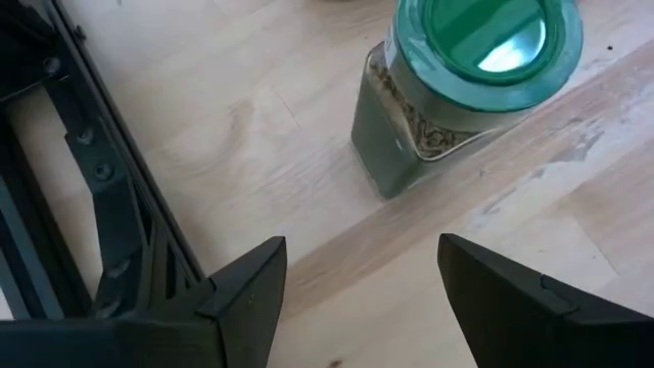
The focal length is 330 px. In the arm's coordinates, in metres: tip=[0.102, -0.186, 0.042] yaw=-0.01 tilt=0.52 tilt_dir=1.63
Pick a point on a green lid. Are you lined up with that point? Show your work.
Green lid: at (492, 50)
Where the gripper would land: (355, 245)
Error right in the picture ≈ 0.027 m
Error up in the picture ≈ 0.041 m
Picture right, in the arm's axes = (cos(yaw), sin(yaw)) = (cos(-0.01), sin(-0.01)) = (1.000, -0.010)
Picture up, in the arm's axes = (-sin(yaw), cos(yaw)) = (0.010, 1.000)
Move = error right * picture right + error up * picture up = 0.027 * (1.000, -0.010) + 0.041 * (0.010, 1.000) = (0.027, 0.041) m
Target = tip + move = (0.102, -0.186) + (0.027, 0.041) = (0.129, -0.145) m
Length of the move = sqrt(0.027^2 + 0.041^2) = 0.049 m
Lined up (within 0.02 m)? 0.049 >= 0.02, so no
